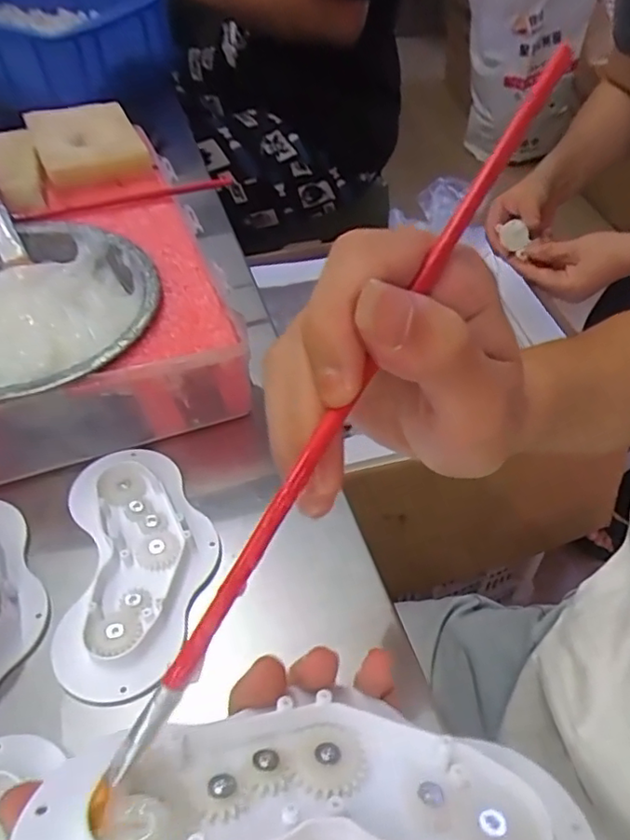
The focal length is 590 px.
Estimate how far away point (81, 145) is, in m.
0.45
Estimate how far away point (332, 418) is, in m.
0.16
